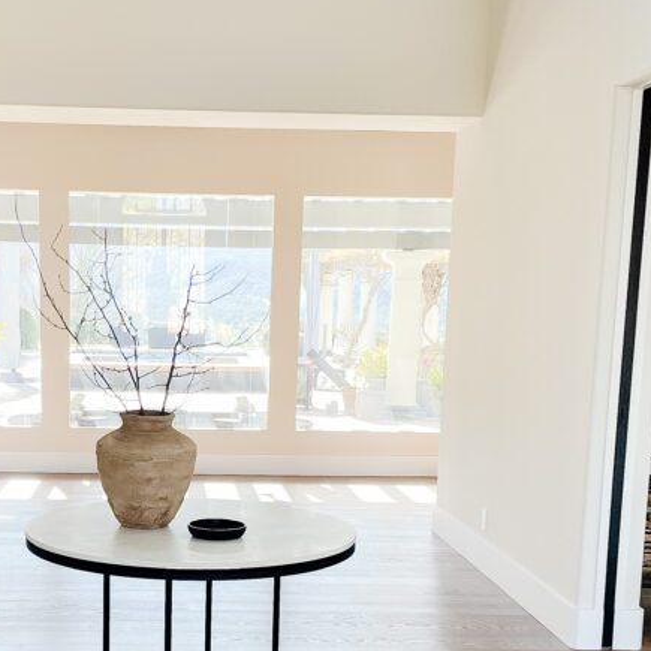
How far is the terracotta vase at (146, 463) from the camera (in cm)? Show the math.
Opposite edges: (143, 410), (143, 531)
Physical span ≈ 34.7 cm
Apparent span = 531 − 410 = 121 px
Focal length ≈ 1120 px
Depth = focal length × physical span / apparent span = 1120 × 34.7 / 121 = 321.2 cm
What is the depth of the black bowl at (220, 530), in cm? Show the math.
Opposite edges: (187, 530), (246, 530)
Physical span ≈ 16.4 cm
Apparent span = 246 − 187 = 59 px
Depth = focal length × physical span / apparent span = 1120 × 16.4 / 59 = 311.3 cm
